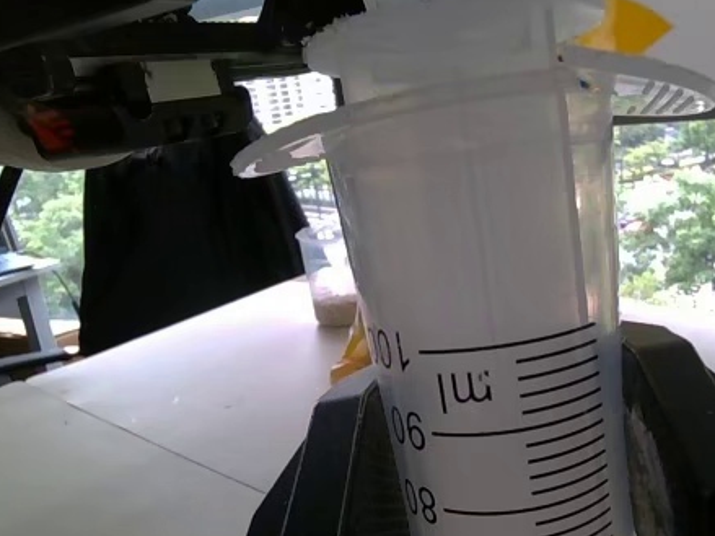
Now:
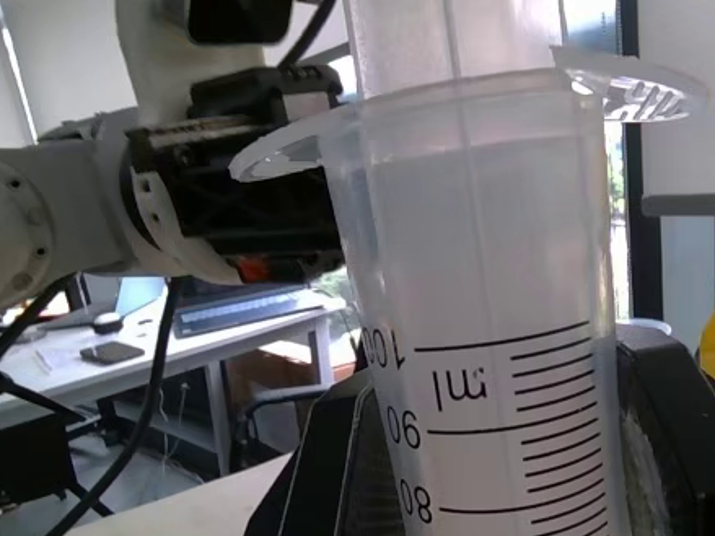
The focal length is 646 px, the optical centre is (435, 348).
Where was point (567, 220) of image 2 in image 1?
moved
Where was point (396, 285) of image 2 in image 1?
moved
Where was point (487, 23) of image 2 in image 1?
moved
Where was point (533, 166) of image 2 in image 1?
moved
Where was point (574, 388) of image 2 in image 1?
moved
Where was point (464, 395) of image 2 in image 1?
moved
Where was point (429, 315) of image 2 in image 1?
moved
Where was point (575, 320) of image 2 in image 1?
moved
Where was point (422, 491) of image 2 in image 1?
moved
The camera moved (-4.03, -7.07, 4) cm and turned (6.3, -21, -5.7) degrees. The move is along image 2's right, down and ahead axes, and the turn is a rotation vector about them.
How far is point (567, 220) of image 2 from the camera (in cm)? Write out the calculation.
Same point in image 1: it moved, so can't triangulate
Estimated depth ≈ 7.5 cm
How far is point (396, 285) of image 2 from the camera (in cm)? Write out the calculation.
Same point in image 1: it moved, so can't triangulate
Estimated depth ≈ 7.6 cm
